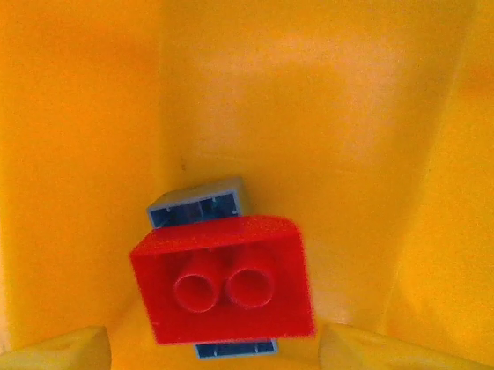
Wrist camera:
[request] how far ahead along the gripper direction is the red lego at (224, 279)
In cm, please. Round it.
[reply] 1 centimetre.
